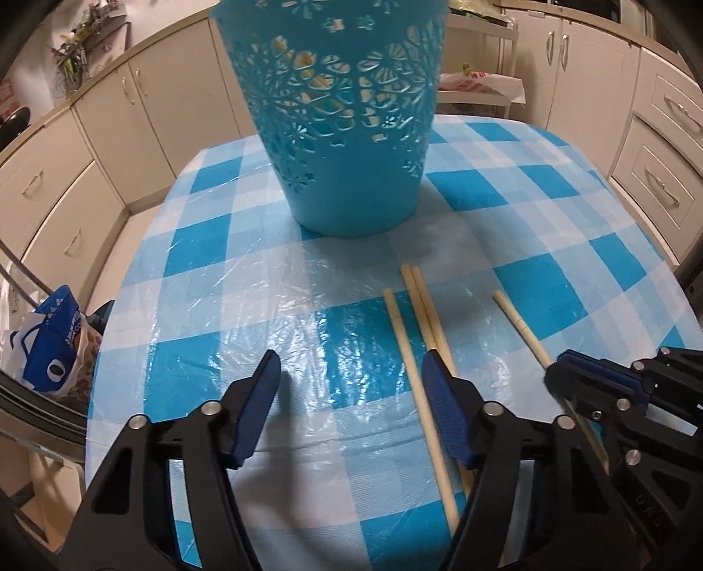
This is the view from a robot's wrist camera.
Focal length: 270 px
The depth of the desk near column 273, row 308 is 15.2 cm.
distance from the desk near column 273, row 308 to the blue basket near column 343, row 114 is roughly 11.0 cm
In this image, the depth of the blue basket near column 343, row 114 is roughly 10.5 cm.
The vector from the point at column 482, row 402 to the point at column 271, row 63 has a length of 15.5 cm.
Of the point at column 276, row 449 and the point at column 482, row 402, the shallower in depth is the point at column 482, row 402.
